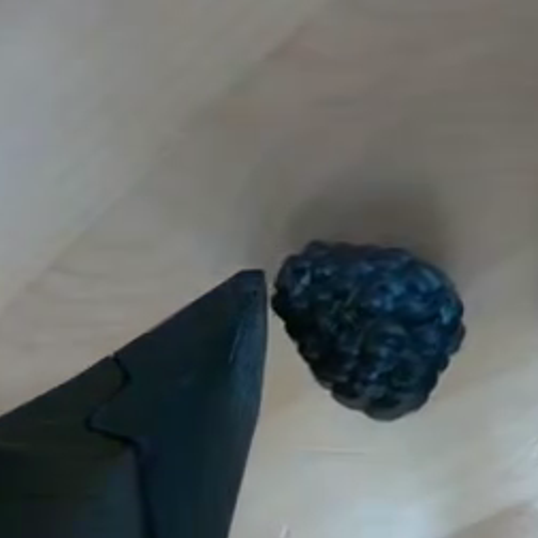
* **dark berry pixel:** 370,327
